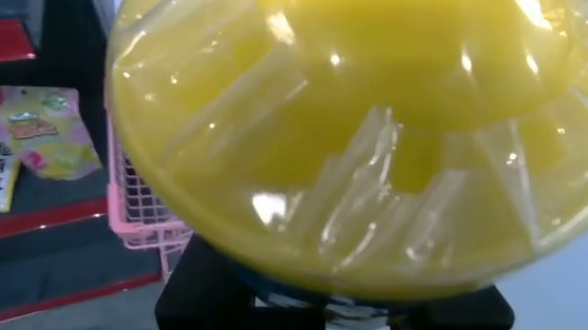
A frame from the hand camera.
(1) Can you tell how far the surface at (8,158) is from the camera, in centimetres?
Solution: 68.6 cm
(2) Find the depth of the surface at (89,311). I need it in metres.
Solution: 1.007 m
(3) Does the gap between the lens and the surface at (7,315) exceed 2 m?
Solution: no
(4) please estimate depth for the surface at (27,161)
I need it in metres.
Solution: 0.636 m
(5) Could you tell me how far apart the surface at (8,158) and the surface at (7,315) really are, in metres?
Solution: 0.495 m
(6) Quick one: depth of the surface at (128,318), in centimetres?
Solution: 105.0 cm
